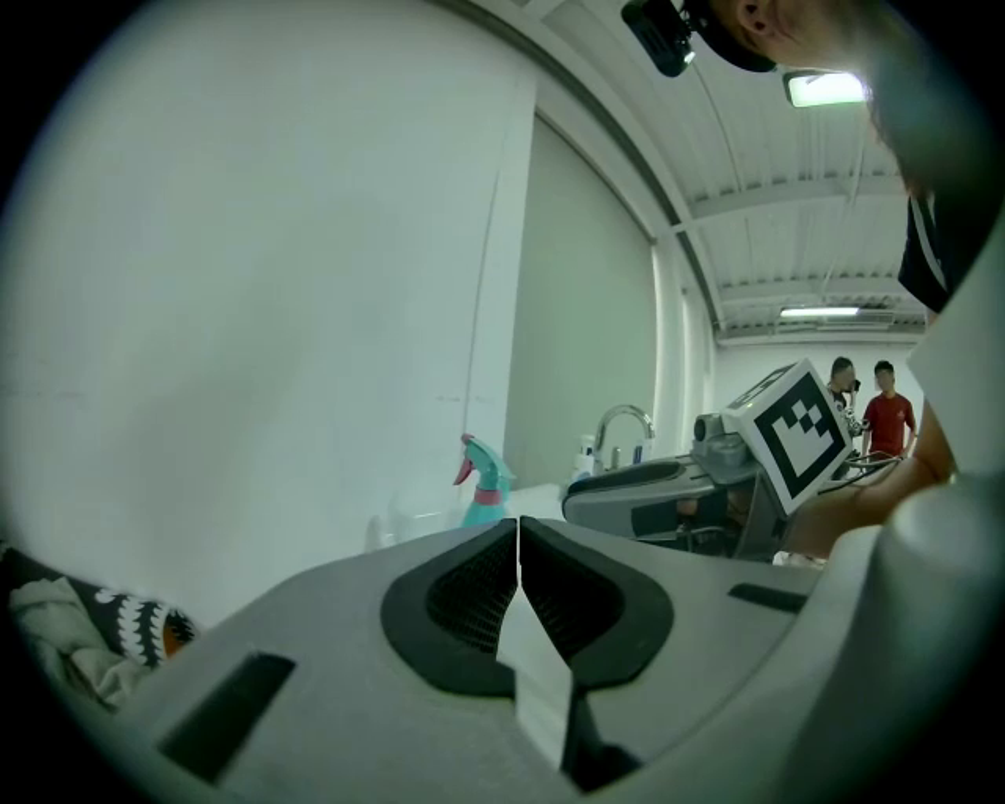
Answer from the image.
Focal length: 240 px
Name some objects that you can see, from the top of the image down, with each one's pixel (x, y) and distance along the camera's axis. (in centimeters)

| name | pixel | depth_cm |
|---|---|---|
| white bottle | [643, 453] | 74.4 |
| white bottle | [584, 460] | 54.5 |
| teal spray bottle | [495, 476] | 25.6 |

